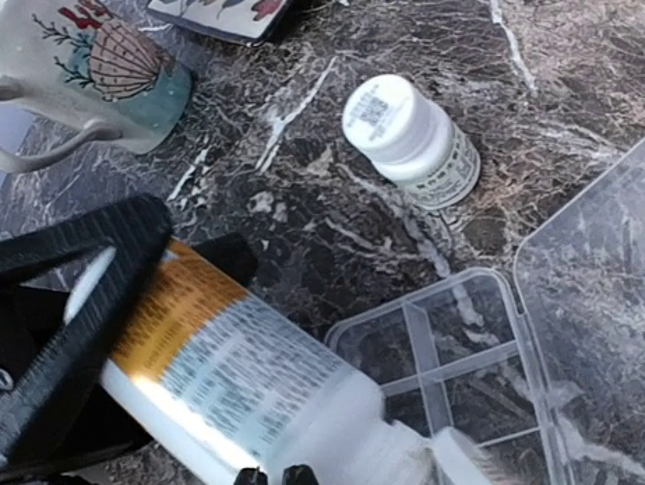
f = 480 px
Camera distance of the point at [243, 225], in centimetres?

23.0cm

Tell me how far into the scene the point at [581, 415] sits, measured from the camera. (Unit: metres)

0.122m

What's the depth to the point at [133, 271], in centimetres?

10.9cm

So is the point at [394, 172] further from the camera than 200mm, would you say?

Nope

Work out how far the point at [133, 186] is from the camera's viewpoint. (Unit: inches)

12.1in

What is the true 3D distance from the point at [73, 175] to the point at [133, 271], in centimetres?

33.4cm

